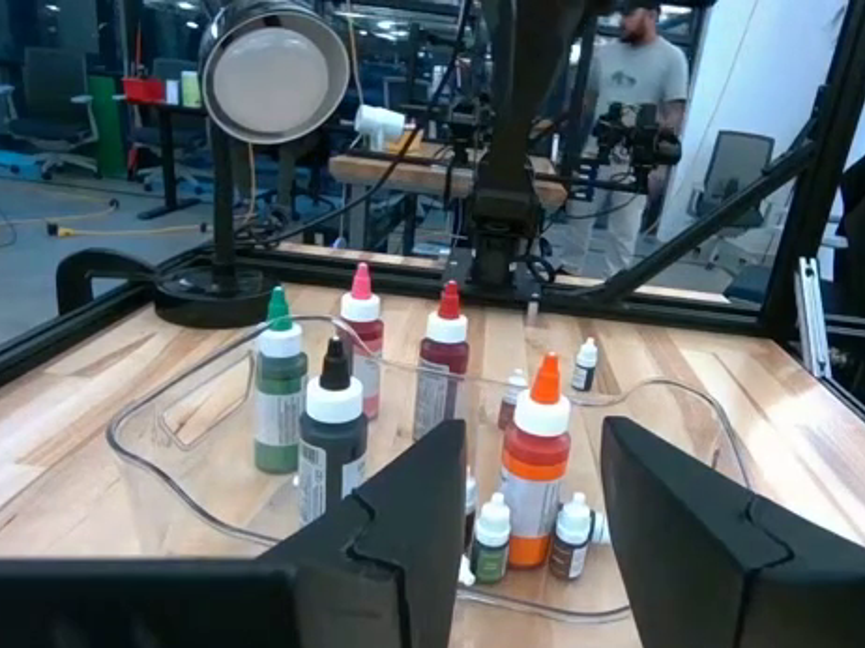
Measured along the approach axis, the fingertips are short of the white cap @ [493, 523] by 169 millimeters.
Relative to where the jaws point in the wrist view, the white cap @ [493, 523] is 141 millimeters down.
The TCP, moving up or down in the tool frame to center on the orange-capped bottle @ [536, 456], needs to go 105 millimeters down.
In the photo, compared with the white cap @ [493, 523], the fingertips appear higher.
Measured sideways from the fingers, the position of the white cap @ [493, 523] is 6 millimeters to the left.
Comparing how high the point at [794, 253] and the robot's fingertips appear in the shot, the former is higher.
